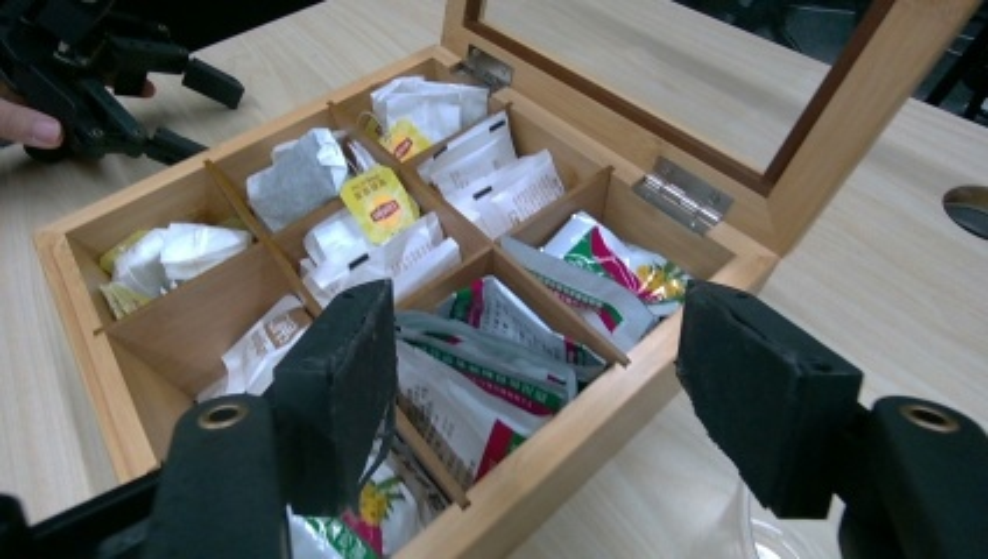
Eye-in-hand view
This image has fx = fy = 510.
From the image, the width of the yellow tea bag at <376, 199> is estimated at 2.5cm.
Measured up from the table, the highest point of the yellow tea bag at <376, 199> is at 7.7cm.
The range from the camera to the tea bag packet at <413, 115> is 27.4cm.
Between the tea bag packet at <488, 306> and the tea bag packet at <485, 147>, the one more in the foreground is the tea bag packet at <488, 306>.
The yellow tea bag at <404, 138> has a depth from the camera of 27.0cm.
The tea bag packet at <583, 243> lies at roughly 22.3cm from the camera.
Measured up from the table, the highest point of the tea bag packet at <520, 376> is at 7.9cm.
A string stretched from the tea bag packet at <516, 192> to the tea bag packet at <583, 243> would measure 4.6cm.
